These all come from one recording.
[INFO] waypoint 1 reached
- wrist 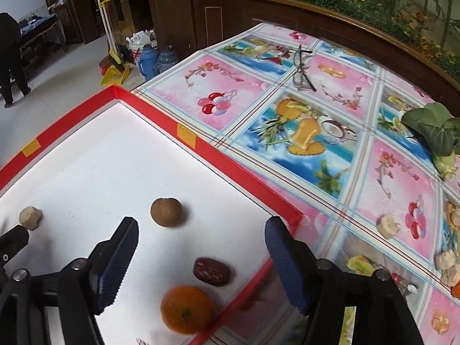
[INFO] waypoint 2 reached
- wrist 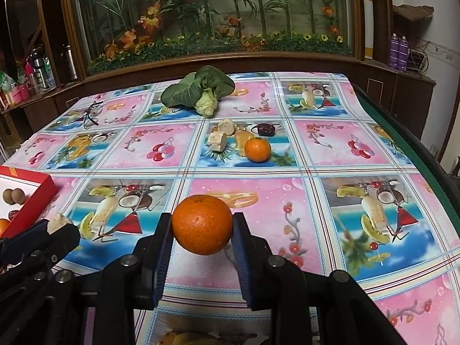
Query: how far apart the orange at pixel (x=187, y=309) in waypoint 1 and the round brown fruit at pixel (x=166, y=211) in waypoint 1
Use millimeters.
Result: 71 mm
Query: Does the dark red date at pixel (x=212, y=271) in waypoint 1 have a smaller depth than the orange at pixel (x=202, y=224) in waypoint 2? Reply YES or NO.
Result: NO
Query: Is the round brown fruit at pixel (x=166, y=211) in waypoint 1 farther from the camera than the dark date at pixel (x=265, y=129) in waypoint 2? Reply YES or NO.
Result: NO
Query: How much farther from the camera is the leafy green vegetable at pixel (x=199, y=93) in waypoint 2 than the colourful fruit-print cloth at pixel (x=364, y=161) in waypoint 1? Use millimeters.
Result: 164 mm
